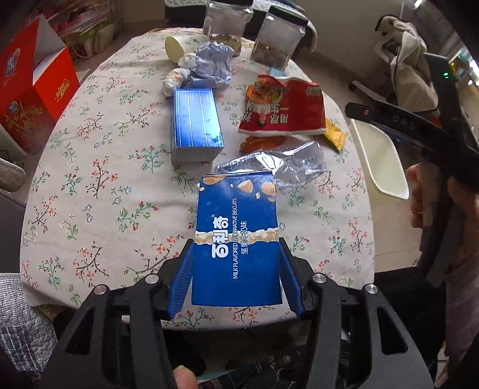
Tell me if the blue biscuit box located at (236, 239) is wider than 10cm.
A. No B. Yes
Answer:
A
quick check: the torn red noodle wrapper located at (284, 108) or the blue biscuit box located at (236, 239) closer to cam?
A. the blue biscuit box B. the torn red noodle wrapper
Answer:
A
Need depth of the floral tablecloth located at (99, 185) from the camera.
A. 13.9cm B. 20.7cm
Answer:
B
